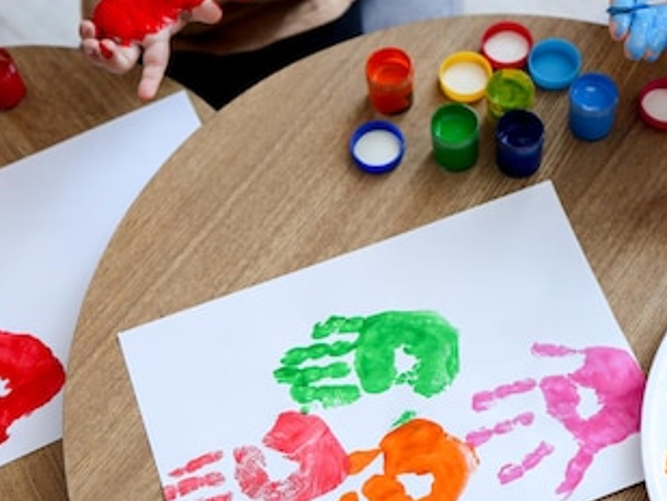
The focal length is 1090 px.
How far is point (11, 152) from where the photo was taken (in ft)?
3.79

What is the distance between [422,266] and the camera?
94 cm

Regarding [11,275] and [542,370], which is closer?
[542,370]

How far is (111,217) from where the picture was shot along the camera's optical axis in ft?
3.63

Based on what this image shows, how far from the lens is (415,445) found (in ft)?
2.85

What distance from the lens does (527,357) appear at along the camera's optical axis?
2.92 feet

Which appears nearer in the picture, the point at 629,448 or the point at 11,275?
the point at 629,448

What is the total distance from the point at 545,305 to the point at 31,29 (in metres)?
1.36

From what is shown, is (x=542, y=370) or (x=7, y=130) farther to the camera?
(x=7, y=130)

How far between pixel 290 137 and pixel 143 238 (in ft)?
0.53

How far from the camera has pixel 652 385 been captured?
2.77 feet

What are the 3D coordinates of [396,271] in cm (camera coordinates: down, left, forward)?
(2, -5, 94)

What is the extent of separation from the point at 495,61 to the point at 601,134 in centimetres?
13

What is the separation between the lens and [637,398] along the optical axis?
2.82 ft

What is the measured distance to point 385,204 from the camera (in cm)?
97

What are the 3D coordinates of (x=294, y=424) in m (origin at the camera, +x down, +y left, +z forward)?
(0.14, 0.03, 0.89)

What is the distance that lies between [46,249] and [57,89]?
0.19m

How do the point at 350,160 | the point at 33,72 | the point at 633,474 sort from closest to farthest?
the point at 633,474 < the point at 350,160 < the point at 33,72

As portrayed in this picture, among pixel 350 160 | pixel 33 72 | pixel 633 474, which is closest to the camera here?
pixel 633 474

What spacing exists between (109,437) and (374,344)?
0.23 meters

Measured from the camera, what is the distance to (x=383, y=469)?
2.83ft

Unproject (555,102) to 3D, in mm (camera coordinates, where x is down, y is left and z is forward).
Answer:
(-138, -208, 998)

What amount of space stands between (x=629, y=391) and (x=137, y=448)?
399 mm
